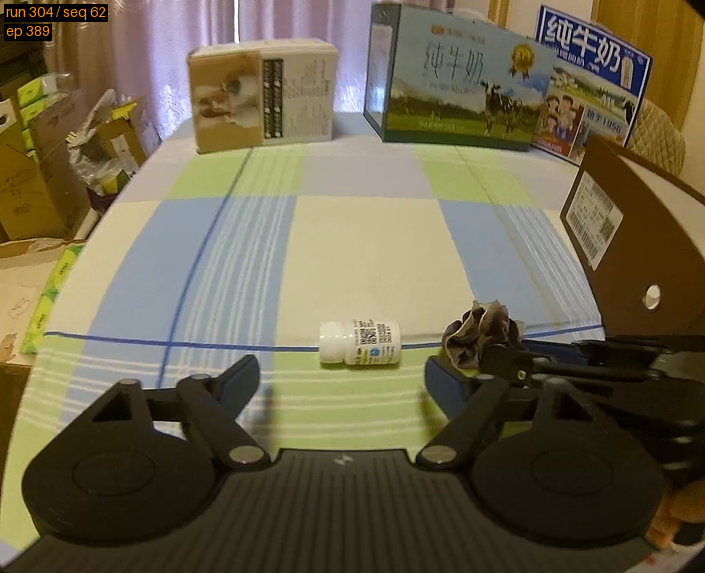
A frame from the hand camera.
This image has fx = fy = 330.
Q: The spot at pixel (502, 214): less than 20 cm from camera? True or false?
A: false
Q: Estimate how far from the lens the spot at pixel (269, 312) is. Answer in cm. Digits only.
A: 21.9
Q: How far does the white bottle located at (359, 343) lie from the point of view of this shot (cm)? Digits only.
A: 18.3
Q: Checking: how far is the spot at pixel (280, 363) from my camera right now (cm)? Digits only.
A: 19.3
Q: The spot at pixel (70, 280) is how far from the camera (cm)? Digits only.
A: 22.0
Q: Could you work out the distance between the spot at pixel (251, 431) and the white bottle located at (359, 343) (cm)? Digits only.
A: 7.9
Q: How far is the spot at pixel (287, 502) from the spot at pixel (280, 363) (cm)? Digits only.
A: 14.9
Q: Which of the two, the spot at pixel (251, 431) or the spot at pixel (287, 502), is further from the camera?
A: spot at pixel (251, 431)
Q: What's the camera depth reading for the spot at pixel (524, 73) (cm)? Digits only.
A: 36.7
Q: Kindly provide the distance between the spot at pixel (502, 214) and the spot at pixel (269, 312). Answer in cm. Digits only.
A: 26.6
